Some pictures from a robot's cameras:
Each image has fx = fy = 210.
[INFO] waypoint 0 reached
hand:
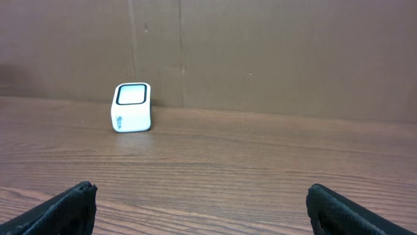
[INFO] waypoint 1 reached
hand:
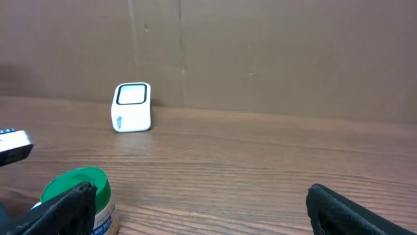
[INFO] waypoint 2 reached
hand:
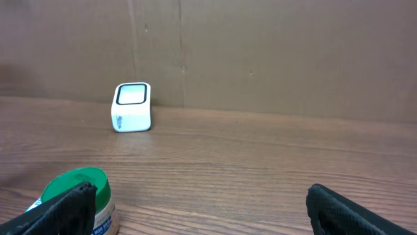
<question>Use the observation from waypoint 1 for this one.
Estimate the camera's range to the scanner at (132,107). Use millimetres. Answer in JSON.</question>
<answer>{"value_mm": 503}</answer>
